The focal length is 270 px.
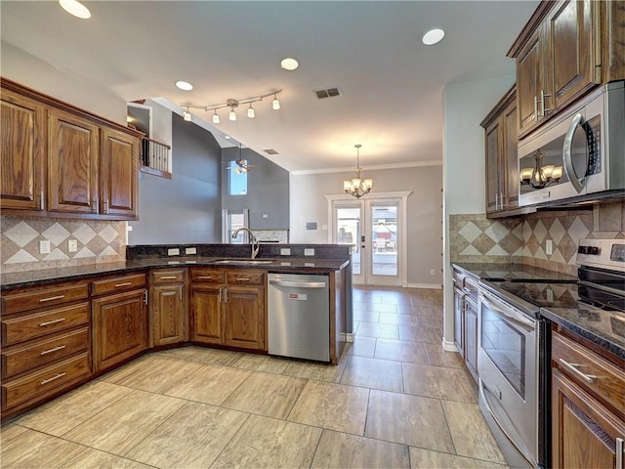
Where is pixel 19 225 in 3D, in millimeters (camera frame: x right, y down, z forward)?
(-2467, -78, 2232)

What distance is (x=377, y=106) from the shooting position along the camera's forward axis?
10.8 ft

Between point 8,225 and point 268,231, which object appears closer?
point 8,225

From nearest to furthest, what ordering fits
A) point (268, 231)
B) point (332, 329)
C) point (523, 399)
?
point (523, 399)
point (332, 329)
point (268, 231)

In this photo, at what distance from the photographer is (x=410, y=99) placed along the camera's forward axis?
3.09m

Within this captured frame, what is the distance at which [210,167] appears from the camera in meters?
9.05

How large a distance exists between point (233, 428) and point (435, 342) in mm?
2295

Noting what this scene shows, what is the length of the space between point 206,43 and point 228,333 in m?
2.64

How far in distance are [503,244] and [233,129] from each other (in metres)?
3.83

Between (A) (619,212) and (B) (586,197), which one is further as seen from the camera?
(A) (619,212)

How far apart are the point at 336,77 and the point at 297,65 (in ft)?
1.40

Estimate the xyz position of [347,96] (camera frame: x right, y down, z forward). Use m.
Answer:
(0.39, -1.57, 3.02)

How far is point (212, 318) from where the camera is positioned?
278 cm

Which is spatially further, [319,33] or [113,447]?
[319,33]

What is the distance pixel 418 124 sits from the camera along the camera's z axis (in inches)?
151

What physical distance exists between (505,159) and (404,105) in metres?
1.46

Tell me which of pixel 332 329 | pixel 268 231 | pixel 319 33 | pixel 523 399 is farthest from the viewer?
pixel 268 231

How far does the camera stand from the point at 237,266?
270cm

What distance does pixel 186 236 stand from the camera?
25.9 feet

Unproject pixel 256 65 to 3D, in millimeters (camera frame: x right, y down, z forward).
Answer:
(-517, -1552, 2447)

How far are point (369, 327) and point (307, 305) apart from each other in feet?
4.57

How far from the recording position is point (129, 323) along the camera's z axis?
8.20ft

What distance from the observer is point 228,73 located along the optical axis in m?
2.57
